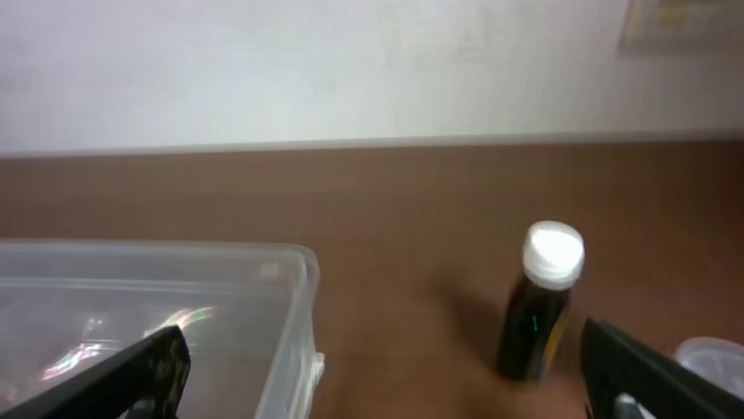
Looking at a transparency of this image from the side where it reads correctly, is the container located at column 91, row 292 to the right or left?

left

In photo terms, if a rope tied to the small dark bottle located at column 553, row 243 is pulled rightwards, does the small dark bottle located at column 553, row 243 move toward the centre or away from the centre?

away from the centre

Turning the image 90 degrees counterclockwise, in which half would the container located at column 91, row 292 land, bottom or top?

bottom

